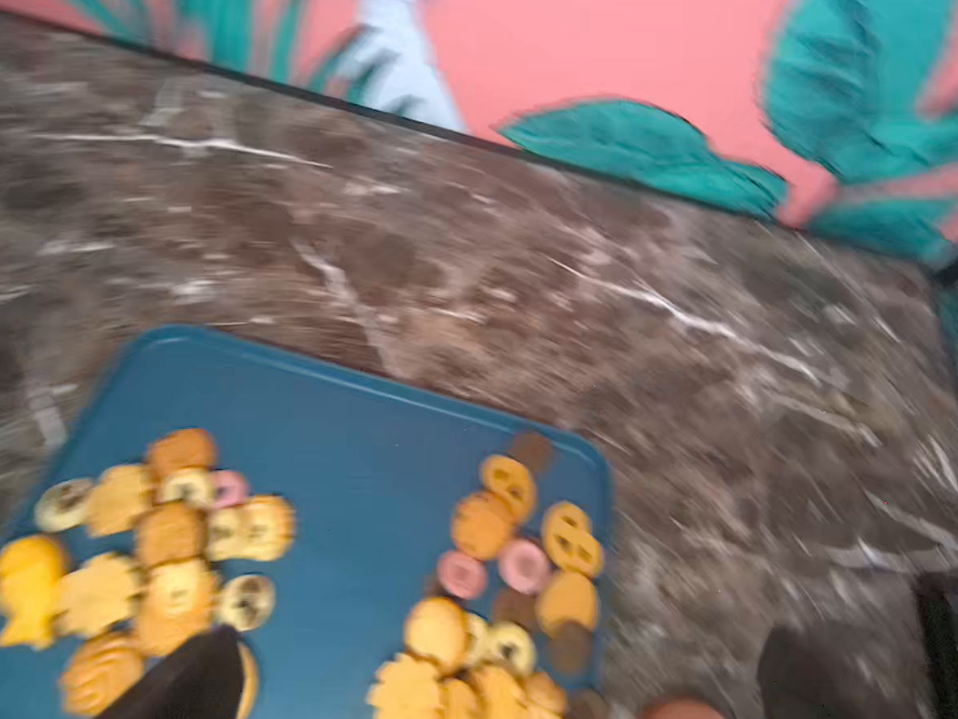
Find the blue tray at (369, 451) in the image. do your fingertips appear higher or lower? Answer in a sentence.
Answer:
In the image, the fingertips appear lower than the blue tray at (369, 451).
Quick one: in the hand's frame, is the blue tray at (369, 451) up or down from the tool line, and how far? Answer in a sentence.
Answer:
For the arm to point straight at the blue tray at (369, 451), its up/down shift in the gripper's frame is 6.1 in down.
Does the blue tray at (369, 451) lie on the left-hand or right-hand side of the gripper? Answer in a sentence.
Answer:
Relative to the gripper, the blue tray at (369, 451) is on the left.
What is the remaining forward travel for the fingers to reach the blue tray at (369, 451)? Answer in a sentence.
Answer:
Depth-wise, along the approach, the blue tray at (369, 451) lies in front of the fingers by 10.4 in.
